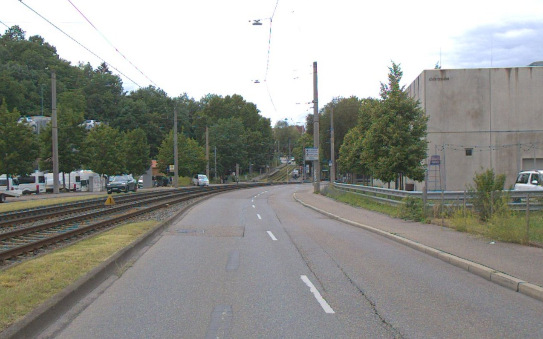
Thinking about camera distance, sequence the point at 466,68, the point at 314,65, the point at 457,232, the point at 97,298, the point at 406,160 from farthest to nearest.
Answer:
the point at 314,65, the point at 466,68, the point at 406,160, the point at 457,232, the point at 97,298

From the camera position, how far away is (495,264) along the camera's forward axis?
11.9 meters

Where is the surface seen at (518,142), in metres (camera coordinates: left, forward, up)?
(-14.79, 42.12, 1.58)

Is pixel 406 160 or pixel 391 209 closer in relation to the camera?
pixel 391 209

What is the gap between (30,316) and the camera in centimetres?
661

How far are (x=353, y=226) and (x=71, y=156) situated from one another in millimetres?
52081

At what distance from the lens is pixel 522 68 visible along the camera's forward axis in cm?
4216

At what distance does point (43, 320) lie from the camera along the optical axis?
6.57 meters

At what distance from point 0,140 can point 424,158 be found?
36784mm

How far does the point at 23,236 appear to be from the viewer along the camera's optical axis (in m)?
17.7

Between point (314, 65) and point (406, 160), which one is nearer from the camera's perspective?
point (406, 160)

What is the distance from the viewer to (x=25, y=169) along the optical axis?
189 ft

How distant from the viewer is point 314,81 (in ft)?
201

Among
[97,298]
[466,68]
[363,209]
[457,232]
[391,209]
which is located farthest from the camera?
[466,68]

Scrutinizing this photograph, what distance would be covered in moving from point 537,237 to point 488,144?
26.1 meters

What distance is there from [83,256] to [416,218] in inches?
562

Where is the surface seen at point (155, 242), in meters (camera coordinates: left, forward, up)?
(2.70, 15.91, -1.63)

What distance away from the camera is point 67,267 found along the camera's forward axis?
1021 centimetres

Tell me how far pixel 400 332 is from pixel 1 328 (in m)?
3.93

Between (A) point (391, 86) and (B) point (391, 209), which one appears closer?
(B) point (391, 209)

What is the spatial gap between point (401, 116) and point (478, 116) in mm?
7964

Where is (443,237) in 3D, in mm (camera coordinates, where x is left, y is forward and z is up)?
(-4225, 17116, -1602)

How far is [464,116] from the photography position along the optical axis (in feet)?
139
